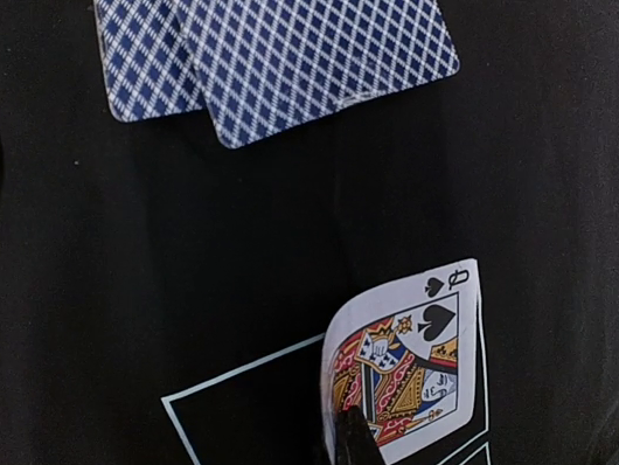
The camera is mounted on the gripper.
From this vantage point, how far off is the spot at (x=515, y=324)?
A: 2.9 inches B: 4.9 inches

B

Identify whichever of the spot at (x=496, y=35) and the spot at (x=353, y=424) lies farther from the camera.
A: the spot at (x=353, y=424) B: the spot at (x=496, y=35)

B

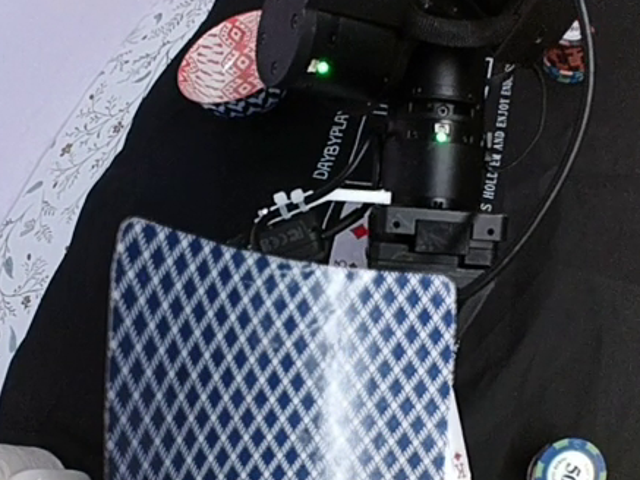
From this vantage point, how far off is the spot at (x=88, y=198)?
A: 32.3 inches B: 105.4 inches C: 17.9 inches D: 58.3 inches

C

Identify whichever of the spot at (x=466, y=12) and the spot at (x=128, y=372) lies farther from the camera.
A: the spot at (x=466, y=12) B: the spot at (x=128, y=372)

A

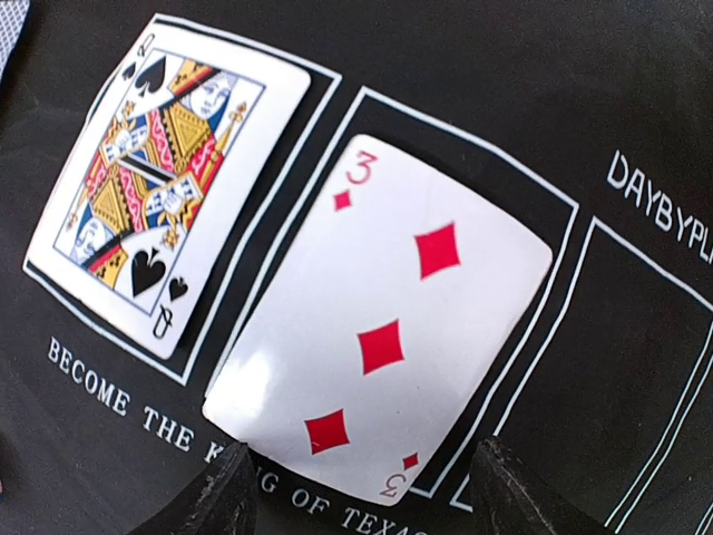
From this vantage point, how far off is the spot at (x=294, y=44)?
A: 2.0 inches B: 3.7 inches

B

